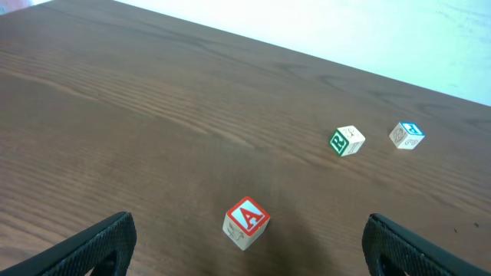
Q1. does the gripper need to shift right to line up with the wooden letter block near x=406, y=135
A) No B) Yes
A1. B) Yes

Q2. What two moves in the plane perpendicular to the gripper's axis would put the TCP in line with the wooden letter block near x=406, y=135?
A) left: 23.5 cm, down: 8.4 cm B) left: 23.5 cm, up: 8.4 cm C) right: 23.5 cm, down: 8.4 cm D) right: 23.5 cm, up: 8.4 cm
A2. C) right: 23.5 cm, down: 8.4 cm

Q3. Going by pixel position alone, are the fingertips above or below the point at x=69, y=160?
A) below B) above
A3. A) below

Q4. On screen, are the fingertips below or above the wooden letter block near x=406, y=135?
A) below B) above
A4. A) below

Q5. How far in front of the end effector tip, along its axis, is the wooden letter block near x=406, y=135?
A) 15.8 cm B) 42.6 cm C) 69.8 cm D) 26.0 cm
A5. D) 26.0 cm

